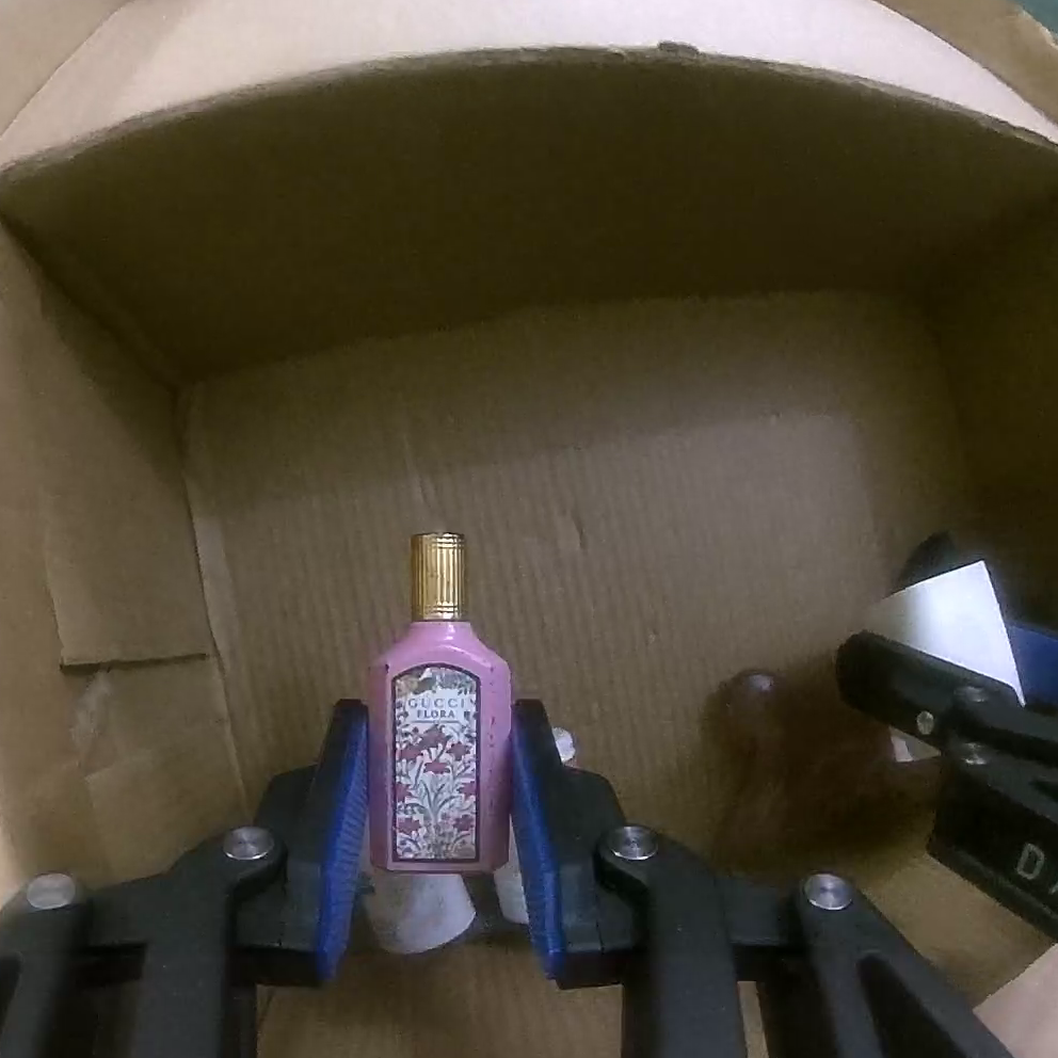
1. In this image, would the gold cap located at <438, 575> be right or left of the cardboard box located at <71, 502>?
right
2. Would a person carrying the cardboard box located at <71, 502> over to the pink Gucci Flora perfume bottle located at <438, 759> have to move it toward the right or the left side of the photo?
right
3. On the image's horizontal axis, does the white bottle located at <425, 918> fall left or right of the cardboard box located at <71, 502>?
right
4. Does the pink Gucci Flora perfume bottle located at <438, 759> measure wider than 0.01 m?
Yes.
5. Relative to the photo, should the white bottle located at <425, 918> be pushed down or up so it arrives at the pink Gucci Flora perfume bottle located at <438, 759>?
up
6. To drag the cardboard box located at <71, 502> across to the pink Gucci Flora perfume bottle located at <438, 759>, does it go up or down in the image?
down
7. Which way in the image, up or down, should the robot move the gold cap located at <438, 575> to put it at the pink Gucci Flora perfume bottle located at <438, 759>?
down
